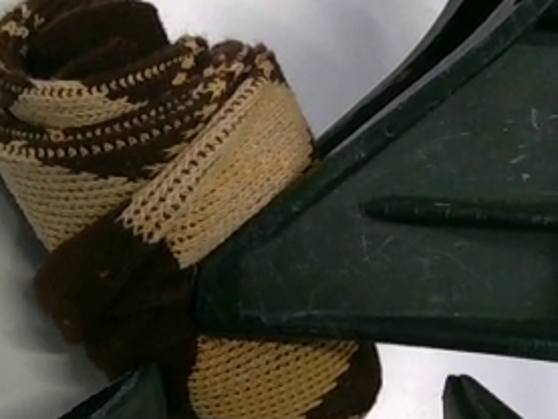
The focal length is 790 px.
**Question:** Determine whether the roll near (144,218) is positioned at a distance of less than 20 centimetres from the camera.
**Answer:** Yes.

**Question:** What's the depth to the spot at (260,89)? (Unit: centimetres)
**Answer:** Approximately 13.3 centimetres.

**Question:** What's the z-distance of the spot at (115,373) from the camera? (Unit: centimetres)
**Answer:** Approximately 15.3 centimetres.

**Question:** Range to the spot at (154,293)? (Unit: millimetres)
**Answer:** Approximately 138 millimetres.

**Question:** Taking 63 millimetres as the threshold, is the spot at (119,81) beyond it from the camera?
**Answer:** Yes.

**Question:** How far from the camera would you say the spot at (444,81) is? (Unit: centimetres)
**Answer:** Approximately 13.4 centimetres.

